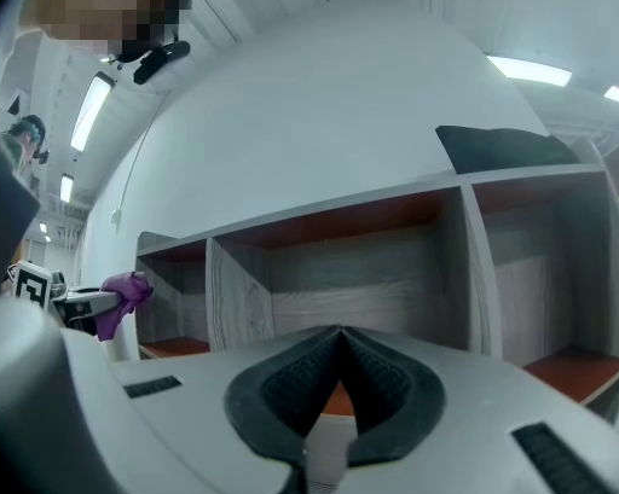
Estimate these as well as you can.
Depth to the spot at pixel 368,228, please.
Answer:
25.5 cm
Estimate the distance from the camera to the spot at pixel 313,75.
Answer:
41.7 cm
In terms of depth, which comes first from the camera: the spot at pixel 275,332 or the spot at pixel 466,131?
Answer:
the spot at pixel 466,131
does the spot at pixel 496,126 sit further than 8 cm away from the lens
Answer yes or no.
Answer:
yes
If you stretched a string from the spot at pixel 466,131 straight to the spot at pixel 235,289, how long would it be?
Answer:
40.5 cm
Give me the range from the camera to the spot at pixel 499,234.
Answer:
18.6 cm
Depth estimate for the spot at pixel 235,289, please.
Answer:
26.4 cm
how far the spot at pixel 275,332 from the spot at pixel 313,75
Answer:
67.5 cm
